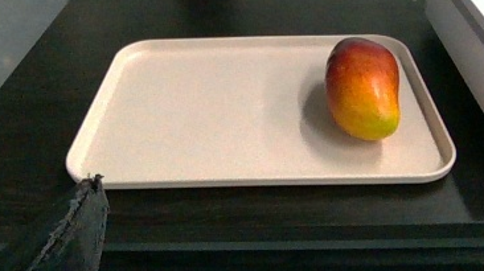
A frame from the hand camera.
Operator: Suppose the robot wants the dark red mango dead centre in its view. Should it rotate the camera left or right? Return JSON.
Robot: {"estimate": "right"}
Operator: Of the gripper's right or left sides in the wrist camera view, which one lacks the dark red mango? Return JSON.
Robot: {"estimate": "left"}
